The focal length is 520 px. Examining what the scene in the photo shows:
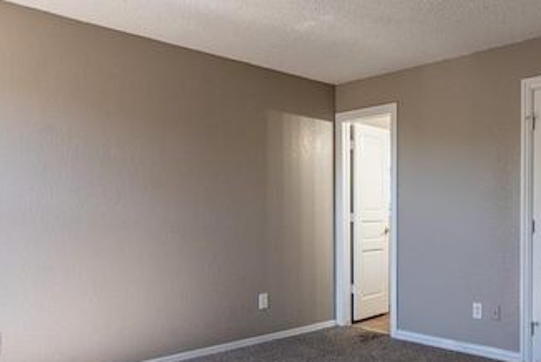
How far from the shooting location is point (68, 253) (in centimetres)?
361

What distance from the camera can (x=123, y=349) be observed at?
3.77 metres

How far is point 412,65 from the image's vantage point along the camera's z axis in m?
4.41

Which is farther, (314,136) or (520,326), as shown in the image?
(314,136)

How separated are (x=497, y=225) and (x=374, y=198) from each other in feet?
5.47

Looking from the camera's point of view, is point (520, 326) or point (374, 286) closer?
point (520, 326)

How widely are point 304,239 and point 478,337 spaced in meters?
1.80

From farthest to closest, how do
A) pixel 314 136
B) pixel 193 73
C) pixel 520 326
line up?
pixel 314 136
pixel 193 73
pixel 520 326

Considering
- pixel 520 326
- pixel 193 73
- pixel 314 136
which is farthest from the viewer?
pixel 314 136

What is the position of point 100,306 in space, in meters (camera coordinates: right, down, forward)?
(-1.13, 0.87, 3.70)

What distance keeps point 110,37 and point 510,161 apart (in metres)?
3.00

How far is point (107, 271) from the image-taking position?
147 inches

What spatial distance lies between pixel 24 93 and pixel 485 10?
2.89 meters

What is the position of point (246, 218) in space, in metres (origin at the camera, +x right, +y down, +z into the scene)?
(-0.18, 0.32, 4.47)

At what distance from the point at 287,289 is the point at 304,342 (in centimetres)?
52

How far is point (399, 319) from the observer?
445cm

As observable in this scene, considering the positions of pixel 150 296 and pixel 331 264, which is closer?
pixel 150 296

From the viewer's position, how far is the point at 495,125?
12.6 feet

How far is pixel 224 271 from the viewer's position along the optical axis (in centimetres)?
430

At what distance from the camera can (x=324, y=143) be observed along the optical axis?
199 inches

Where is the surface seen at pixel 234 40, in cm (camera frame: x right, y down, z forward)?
(-23, -102, 399)

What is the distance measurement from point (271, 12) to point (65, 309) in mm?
2333

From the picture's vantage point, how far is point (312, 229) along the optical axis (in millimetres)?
4916
